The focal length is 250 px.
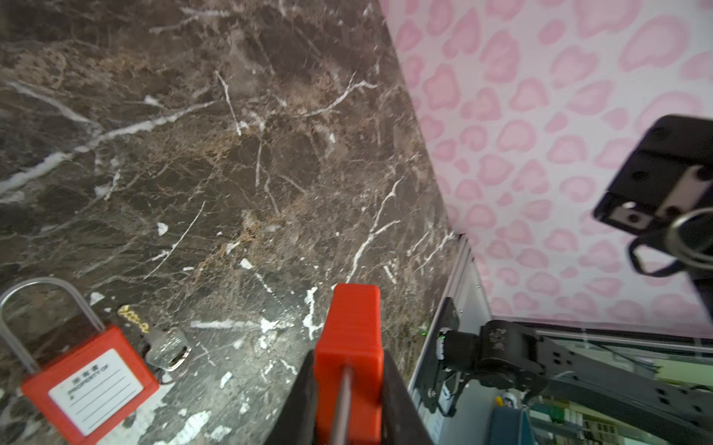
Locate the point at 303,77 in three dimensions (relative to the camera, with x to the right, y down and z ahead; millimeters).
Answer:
(-53, -166, 306)

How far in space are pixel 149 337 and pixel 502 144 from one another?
0.659 meters

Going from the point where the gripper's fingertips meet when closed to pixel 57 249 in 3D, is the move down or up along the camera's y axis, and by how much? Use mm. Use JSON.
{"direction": "up", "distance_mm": 36}

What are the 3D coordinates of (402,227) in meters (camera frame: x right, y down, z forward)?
(0.097, 0.009, 0.438)

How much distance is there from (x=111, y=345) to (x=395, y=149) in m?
0.428

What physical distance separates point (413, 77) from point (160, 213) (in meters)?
0.589

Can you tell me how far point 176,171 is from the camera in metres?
0.193

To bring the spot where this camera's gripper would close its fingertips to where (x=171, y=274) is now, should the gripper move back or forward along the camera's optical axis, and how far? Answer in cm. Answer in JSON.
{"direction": "forward", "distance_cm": 8.8}

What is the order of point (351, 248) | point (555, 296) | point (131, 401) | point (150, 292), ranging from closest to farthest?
1. point (131, 401)
2. point (150, 292)
3. point (351, 248)
4. point (555, 296)

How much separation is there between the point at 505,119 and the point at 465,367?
46.7cm

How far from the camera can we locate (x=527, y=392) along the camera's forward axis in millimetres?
353

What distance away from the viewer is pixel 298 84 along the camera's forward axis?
29.9cm

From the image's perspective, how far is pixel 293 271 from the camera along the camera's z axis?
0.853 ft

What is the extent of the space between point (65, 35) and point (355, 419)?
0.850ft

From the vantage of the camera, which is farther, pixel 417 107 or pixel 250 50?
pixel 417 107

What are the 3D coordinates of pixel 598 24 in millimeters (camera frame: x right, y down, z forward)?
(411, -302, 407)

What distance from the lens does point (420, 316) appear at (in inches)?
17.53

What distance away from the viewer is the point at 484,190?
618 mm

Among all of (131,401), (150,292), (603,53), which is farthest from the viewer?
(603,53)

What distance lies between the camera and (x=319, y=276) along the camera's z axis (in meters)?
0.285

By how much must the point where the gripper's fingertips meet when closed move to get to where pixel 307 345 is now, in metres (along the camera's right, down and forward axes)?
(-0.040, 0.069, 0.166)

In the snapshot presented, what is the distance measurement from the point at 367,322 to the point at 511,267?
2.401 feet

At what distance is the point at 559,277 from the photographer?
0.617 m

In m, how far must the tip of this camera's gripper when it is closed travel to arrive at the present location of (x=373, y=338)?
0.023

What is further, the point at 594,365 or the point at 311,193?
the point at 594,365

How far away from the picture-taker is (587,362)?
1.125ft

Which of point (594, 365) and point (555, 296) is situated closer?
point (594, 365)
